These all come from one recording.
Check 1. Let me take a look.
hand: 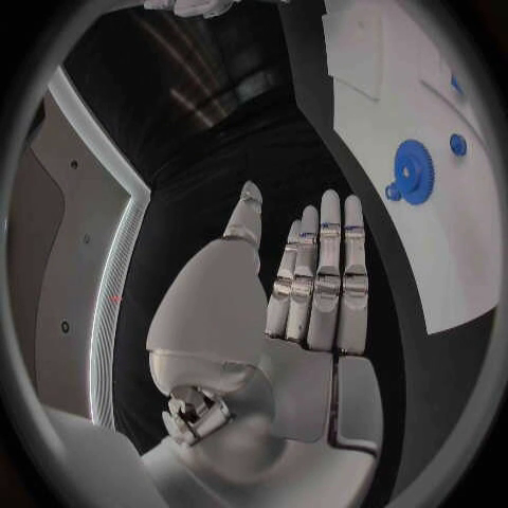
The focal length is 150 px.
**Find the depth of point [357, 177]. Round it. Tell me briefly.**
The camera's distance to point [357, 177] comes out to 8 inches.

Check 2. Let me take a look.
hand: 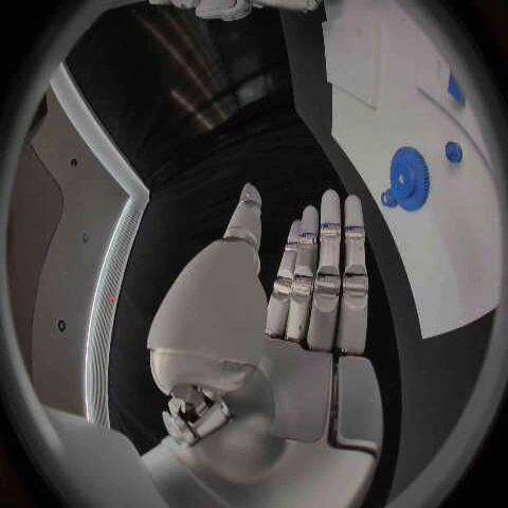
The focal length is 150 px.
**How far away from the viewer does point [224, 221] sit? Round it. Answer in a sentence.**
Relative to the camera, point [224, 221] sits at a depth of 34 inches.

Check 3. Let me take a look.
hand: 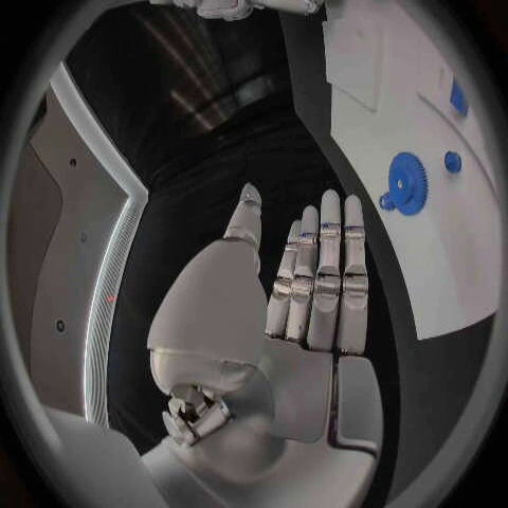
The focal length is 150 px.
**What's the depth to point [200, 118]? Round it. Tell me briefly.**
The camera sees point [200, 118] at a depth of 38 inches.

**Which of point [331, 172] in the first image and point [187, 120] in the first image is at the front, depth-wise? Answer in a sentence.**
Comparing point [331, 172] in the first image and point [187, 120] in the first image, the smaller distance from the camera belongs to point [331, 172] in the first image.

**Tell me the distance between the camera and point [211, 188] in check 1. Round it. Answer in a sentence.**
Point [211, 188] in check 1 lies at roughly 40 inches from the camera.

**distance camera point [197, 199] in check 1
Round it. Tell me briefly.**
Point [197, 199] in check 1 is at a depth of 41 inches.

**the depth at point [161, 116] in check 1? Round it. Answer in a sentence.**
The picture puts point [161, 116] in check 1 at a depth of 35 inches.

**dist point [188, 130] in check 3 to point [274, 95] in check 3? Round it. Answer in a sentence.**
The Euclidean distance from point [188, 130] in check 3 to point [274, 95] in check 3 measures 31 inches.

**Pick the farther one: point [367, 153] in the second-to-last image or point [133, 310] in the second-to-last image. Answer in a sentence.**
Between point [133, 310] in the second-to-last image and point [367, 153] in the second-to-last image, the one that lies farther from the camera is point [133, 310] in the second-to-last image.

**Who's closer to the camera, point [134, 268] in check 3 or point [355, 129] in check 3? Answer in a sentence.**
Checking point [134, 268] in check 3 against point [355, 129] in check 3, the one with less depth is point [355, 129] in check 3.

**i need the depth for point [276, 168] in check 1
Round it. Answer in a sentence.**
Looking through the camera, point [276, 168] in check 1 is about 33 inches away.

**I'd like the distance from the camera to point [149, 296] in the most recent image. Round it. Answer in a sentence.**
The estimated depth of point [149, 296] in the most recent image from the camera is 35 inches.

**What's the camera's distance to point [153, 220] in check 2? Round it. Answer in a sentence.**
Relative to the camera, point [153, 220] in check 2 sits at a depth of 47 inches.

